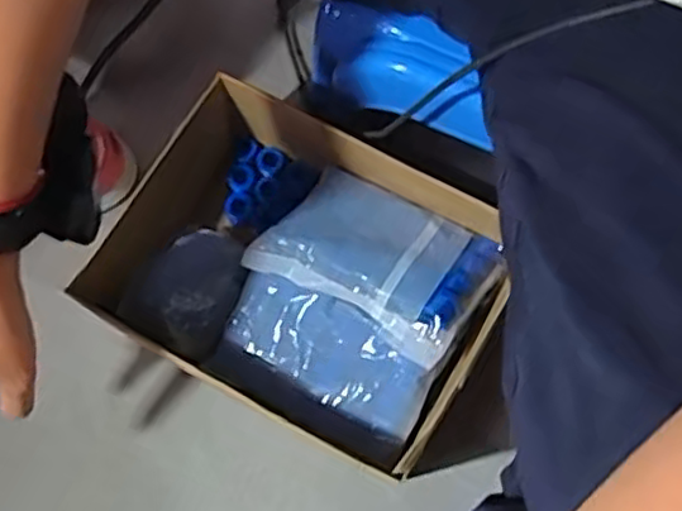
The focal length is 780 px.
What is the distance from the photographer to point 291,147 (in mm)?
706

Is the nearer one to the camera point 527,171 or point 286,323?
point 527,171

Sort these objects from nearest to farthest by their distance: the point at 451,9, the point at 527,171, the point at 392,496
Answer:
the point at 527,171
the point at 451,9
the point at 392,496

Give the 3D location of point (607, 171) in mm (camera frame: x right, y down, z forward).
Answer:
(121, -38, 348)

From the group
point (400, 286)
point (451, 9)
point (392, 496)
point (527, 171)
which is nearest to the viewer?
point (527, 171)

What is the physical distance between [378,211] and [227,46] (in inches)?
9.47

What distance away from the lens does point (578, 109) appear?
0.384 m

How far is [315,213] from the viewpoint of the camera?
25.74 inches

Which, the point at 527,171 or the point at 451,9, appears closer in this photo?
the point at 527,171

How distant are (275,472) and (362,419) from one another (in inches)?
5.02

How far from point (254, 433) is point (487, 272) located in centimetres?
25.5

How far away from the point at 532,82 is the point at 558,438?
0.702 feet

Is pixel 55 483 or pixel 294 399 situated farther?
pixel 55 483

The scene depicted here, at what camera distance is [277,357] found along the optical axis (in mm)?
642

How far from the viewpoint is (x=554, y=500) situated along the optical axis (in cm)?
29.8

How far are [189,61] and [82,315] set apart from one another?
0.257m

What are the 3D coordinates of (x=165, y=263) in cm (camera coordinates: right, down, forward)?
(-15.0, 0.7, 67.9)

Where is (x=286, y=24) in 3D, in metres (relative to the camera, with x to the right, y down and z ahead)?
(-0.054, -0.231, 0.786)

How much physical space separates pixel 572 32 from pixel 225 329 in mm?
370

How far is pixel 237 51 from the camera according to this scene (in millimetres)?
770

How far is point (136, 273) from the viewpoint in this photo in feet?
2.176

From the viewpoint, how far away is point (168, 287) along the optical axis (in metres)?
0.669

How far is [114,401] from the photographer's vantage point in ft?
2.346
